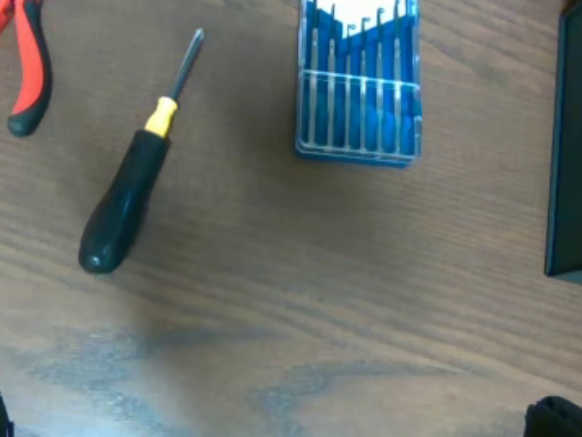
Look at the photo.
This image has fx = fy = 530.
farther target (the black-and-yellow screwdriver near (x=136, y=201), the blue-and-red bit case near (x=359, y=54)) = The blue-and-red bit case.
